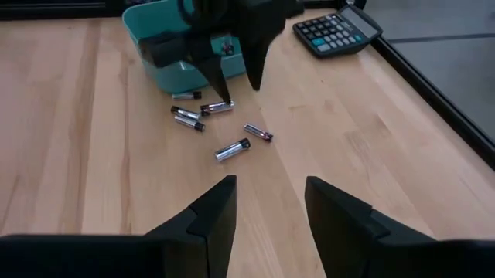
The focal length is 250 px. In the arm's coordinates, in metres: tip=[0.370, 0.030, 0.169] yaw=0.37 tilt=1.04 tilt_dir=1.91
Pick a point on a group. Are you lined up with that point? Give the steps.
Group: at (231, 149)
Spot straight below the gripper: (252, 272)
Offset right in the image ≈ -0.026 m
Offset up in the image ≈ 0.141 m
Image right, in the arm's axes = (cos(yaw), sin(yaw)) = (cos(0.37), sin(0.37)) = (0.932, 0.362)
Image up, in the arm's axes = (-sin(yaw), cos(yaw)) = (-0.362, 0.932)
Move = offset right * image right + offset up * image up = -0.026 * (0.932, 0.362) + 0.141 * (-0.362, 0.932) = (-0.075, 0.122) m
New position = tip + move = (0.370, 0.030) + (-0.075, 0.122) = (0.295, 0.152) m
Length of the move = sqrt((-0.075)^2 + 0.122^2) = 0.143 m
Lined up (within 0.02 m)? 0.143 >= 0.02, so no
